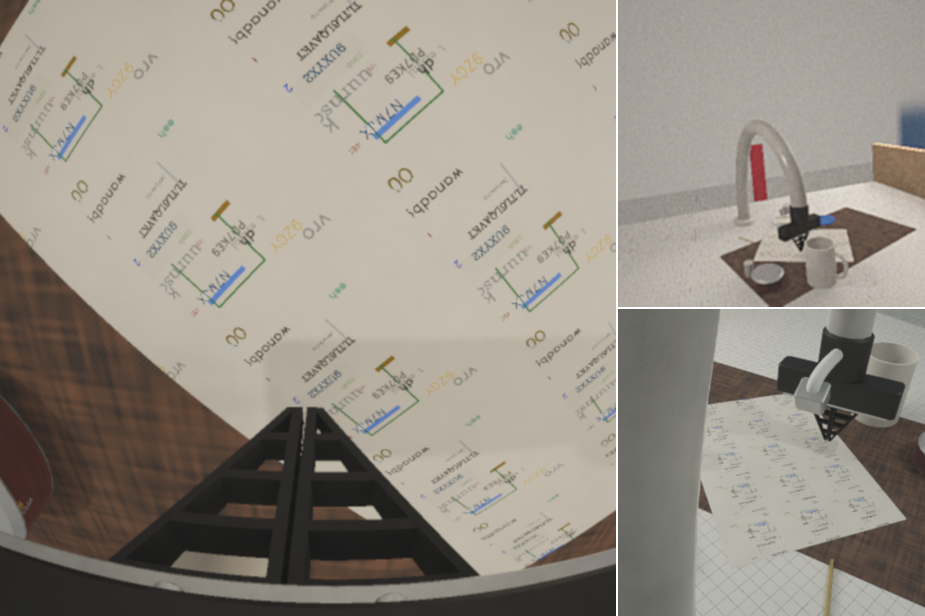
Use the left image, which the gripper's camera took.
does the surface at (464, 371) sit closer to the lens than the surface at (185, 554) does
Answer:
Yes.
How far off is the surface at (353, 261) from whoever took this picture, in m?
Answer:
0.112 m.
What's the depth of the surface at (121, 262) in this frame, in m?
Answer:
0.117 m.
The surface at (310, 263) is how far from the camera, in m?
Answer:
0.113 m.
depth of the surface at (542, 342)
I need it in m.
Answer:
0.116 m.
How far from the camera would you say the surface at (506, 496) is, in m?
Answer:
0.143 m.
